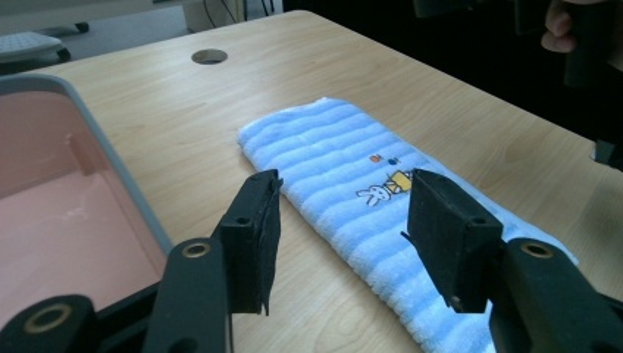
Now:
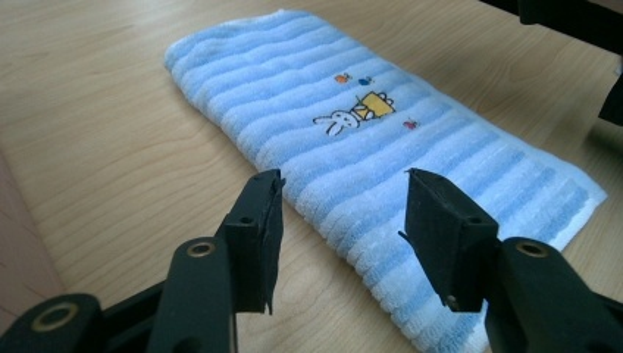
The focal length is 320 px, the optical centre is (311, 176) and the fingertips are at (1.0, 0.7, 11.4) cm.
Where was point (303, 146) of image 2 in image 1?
[352, 214]
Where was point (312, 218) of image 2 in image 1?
[360, 270]
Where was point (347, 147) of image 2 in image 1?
[383, 216]
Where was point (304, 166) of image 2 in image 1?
[355, 231]
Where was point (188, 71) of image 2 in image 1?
[258, 148]
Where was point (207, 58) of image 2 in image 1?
[272, 138]
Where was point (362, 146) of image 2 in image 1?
[394, 215]
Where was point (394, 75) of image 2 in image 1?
[415, 157]
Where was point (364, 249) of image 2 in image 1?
[402, 295]
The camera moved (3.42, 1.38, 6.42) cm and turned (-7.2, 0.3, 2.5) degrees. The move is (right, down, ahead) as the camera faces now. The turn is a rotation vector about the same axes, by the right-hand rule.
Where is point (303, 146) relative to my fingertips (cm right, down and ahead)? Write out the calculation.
Same point in image 1: (352, 214)
Lens distortion: small
Without the rotation = (352, 214) rotated by (7.2, -0.3, -2.5) degrees = (351, 172)
Disparity in x = 351 − 303 = 48 px
Pixels from centre = 351 − 311 = 40 px
Depth = (focal length × move right − pixels from centre × move ahead) / disparity = (320 × 3.42 − 40 × 6.42) / 48 = (1094.4 − 256.8) / 48 = 837.6 / 48 = 17.4 cm
Right of the camera = (x − centre x) × depth / focal length = (303 − 311) × 17.4 / 320 = -0.4 cm
Down from the camera = (y − centre y) × depth / focal length = (146 − 176) × 17.4 / 320 = -1.6 cm
From the fingertips = (right, down, depth) − fingertips = (-0.4, -1.6, 17.4) − (1.0, 0.7, 11.4) = (-1.4, -2.3, 6.0) cm
Between the fingers? no
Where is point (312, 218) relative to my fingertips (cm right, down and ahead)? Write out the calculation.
Same point in image 1: (360, 270)
Lens distortion: small
Without the rotation = (360, 270) rotated by (7.2, -0.3, -2.5) degrees = (360, 226)
Disparity in x = 360 − 312 = 48 px
Pixels from centre = 360 − 311 = 49 px
Depth = (focal length × move right − pixels from centre × move ahead) / disparity = (320 × 3.42 − 49 × 6.42) / 48 = (1094.4 − 314.58) / 48 = 779.82 / 48 = 16.2 cm
Right of the camera = (x − centre x) × depth / focal length = (312 − 311) × 16.2 / 320 = 0.1 cm
Down from the camera = (y − centre y) × depth / focal length = (218 − 176) × 16.2 / 320 = 2.1 cm
From the fingertips = (right, down, depth) − fingertips = (0.1, 2.1, 16.2) − (1.0, 0.7, 11.4) = (-0.9, 1.4, 4.8) cm
Between the fingers? no
